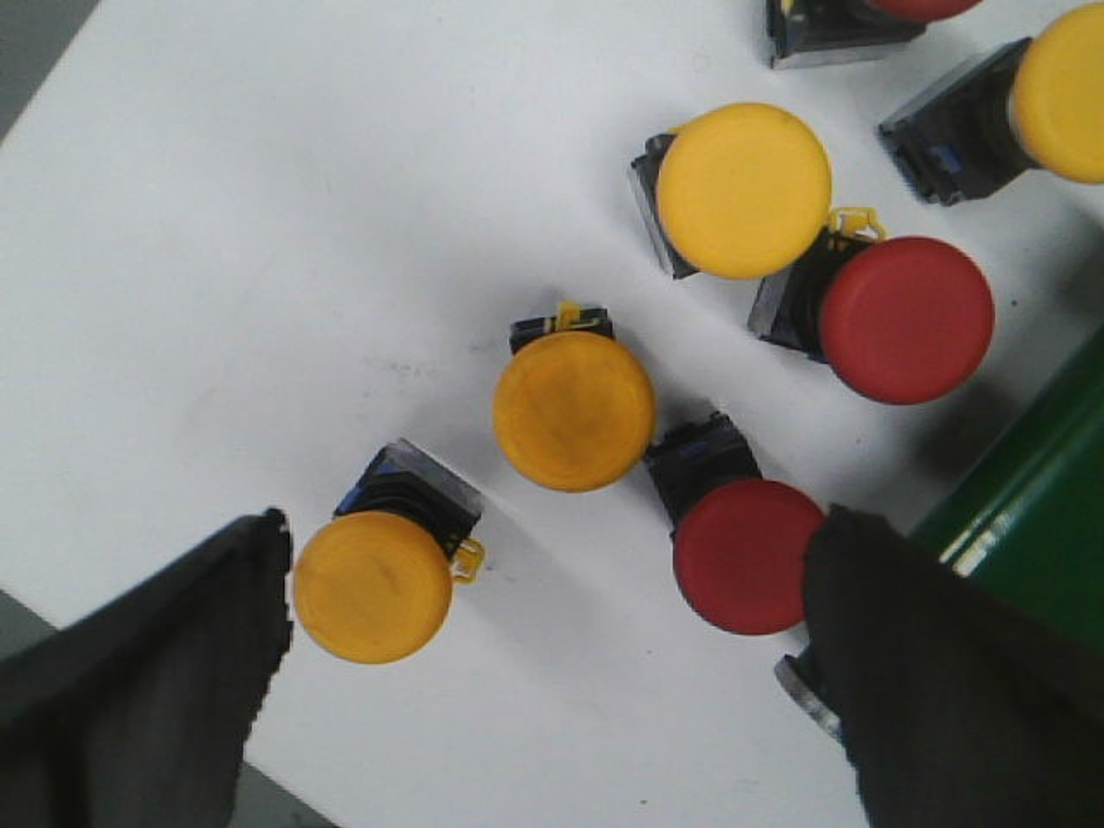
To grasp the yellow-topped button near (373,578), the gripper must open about 3.7 cm.
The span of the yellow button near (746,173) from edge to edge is 3.8 cm.
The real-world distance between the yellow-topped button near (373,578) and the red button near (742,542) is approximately 8.8 cm.
